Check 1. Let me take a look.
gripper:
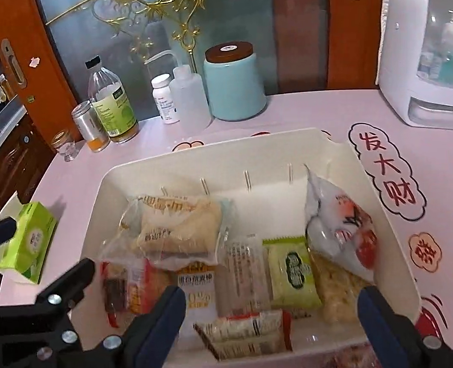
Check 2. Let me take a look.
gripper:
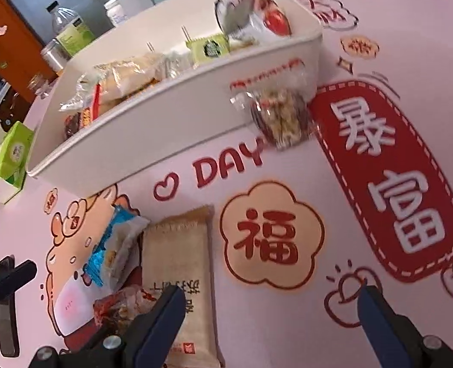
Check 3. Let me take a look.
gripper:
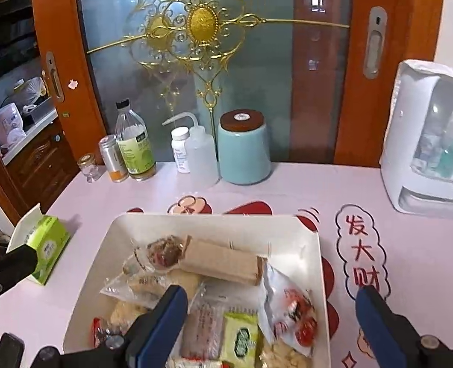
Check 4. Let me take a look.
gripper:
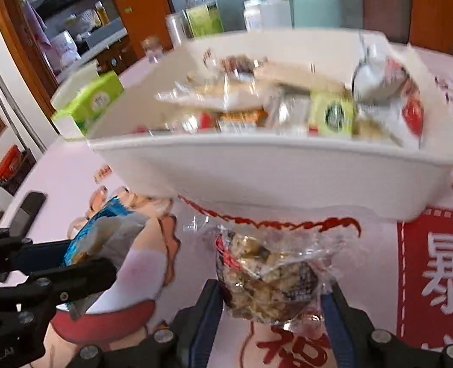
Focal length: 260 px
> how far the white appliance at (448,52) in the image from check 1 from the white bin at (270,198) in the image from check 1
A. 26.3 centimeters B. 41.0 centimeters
B.
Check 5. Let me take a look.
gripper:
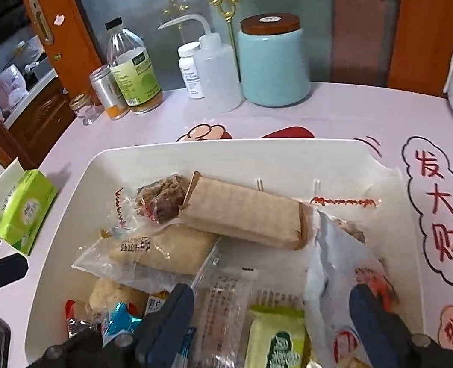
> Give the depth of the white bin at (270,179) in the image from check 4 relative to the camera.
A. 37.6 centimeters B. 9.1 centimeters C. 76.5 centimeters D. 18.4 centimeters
D.
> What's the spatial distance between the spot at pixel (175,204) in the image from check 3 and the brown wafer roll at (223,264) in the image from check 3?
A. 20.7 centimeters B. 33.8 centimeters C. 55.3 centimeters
A.
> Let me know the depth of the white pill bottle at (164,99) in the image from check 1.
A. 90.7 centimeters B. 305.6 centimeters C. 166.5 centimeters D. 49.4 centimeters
D.
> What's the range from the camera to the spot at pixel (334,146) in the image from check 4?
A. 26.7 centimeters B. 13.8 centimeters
B.
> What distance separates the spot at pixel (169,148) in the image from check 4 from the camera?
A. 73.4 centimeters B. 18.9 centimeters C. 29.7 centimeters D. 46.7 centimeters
B.
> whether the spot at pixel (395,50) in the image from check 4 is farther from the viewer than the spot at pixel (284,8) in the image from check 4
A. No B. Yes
A.
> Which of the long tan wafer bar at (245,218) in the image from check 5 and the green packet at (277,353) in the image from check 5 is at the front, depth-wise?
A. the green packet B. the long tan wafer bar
A.
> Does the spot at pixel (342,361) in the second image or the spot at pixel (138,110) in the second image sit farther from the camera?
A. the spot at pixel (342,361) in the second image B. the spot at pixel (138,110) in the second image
B.
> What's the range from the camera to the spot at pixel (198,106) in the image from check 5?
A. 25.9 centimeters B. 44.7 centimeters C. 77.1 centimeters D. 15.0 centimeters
B.
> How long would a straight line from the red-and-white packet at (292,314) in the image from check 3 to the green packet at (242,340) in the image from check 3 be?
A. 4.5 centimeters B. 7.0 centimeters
B.
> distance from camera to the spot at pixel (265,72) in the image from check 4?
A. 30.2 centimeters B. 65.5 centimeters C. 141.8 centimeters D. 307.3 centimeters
A.
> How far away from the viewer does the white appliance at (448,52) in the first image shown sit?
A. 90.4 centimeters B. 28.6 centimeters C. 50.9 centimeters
B.
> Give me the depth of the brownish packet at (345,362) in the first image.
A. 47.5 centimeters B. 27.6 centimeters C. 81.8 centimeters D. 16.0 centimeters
D.
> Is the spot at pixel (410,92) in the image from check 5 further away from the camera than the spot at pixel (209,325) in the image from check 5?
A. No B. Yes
B.
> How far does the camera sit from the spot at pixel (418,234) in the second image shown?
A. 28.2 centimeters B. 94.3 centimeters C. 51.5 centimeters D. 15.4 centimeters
D.
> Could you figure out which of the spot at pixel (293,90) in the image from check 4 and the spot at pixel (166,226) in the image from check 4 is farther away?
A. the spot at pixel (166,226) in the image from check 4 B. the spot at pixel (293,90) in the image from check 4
B.
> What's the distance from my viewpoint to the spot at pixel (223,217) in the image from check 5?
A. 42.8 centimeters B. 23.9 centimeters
B.
